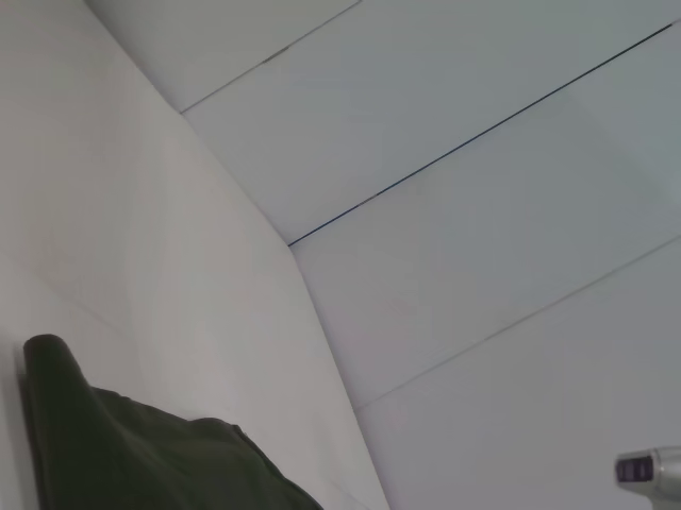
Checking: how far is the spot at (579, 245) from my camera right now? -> 1.028 meters from the camera.
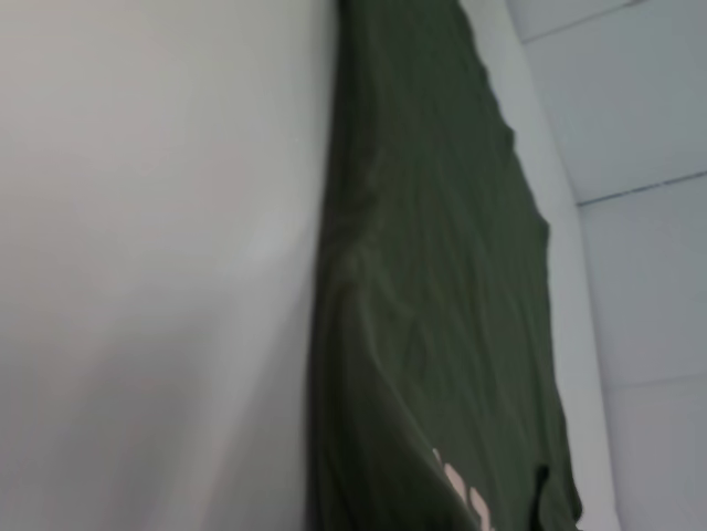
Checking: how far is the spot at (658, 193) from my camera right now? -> 1.198 meters from the camera.
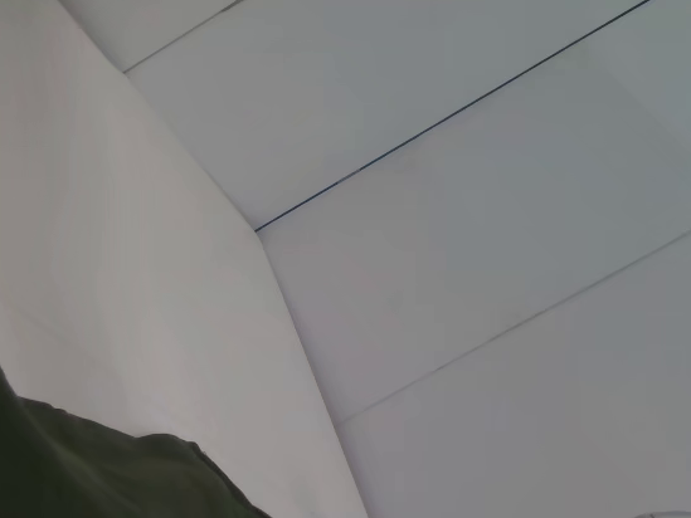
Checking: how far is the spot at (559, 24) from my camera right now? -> 1.169 meters from the camera.
